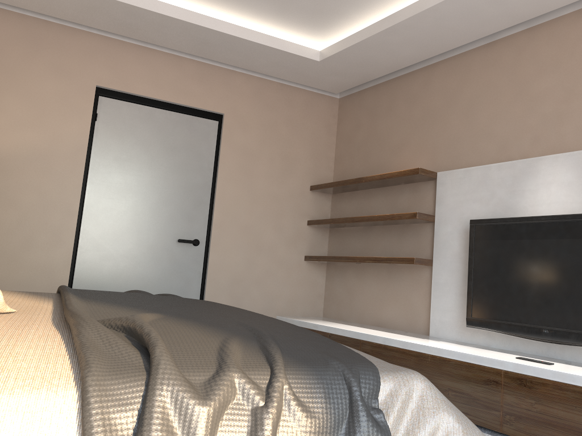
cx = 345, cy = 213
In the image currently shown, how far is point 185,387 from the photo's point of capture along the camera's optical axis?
80cm

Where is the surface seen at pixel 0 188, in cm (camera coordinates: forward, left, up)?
(349, 241, 17)

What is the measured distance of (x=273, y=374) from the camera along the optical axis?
2.98 ft

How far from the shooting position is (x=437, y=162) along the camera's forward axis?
380 cm

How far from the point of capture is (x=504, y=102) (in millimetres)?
3406

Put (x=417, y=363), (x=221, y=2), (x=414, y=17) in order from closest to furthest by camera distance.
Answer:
(x=417, y=363) < (x=414, y=17) < (x=221, y=2)

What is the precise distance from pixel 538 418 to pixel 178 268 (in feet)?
9.45

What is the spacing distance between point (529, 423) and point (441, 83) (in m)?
2.49

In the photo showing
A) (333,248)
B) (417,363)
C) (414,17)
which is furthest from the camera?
(333,248)

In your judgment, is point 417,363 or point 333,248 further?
point 333,248

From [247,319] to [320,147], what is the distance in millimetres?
3485

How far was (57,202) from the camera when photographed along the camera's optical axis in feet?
12.0

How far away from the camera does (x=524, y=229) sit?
2.96 metres

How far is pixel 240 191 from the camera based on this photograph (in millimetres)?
4339

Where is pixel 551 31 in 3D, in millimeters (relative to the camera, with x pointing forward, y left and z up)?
(3206, -1316, 1165)

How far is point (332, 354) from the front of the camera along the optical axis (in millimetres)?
1071

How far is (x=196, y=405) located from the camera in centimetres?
79

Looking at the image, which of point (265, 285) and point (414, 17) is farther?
point (265, 285)

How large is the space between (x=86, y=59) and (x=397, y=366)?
3.73m

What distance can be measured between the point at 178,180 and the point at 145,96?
718 millimetres

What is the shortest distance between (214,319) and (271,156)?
10.9ft

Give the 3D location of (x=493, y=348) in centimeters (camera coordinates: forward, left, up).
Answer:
(315, -93, -85)

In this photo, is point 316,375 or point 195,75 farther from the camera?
point 195,75
